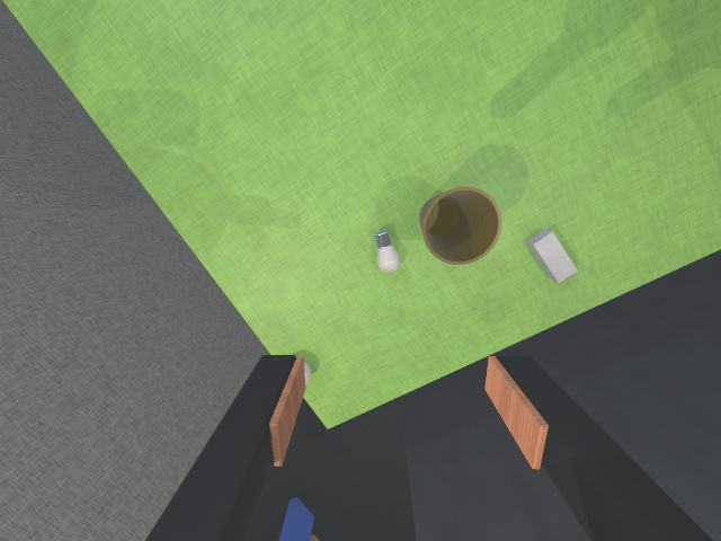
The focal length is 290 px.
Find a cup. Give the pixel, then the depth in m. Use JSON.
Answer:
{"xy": [461, 224], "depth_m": 0.328}

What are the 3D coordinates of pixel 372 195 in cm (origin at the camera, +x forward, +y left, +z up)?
(33.7, -1.4, 8.7)

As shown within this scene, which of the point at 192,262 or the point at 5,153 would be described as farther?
the point at 192,262

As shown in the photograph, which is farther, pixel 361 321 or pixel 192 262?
pixel 192 262

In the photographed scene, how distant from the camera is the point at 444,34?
29.0 centimetres

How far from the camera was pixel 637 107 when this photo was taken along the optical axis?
301mm

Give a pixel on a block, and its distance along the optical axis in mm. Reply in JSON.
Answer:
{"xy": [552, 256], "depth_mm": 332}

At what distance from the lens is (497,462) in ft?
1.889

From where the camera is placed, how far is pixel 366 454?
145.8 cm

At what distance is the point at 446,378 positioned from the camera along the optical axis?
85.7 centimetres

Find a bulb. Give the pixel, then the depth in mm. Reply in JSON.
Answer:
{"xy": [386, 253], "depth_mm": 331}

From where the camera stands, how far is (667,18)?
279 mm

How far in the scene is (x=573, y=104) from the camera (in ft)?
0.992

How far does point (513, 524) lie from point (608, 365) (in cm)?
38.5

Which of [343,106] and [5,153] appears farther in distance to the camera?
[5,153]

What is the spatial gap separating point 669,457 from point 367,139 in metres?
0.652

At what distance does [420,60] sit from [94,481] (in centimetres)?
67.9

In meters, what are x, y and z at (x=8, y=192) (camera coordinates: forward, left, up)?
(0.490, 0.595, 0.132)

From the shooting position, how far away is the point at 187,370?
623 millimetres

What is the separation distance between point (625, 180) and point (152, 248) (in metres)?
0.888
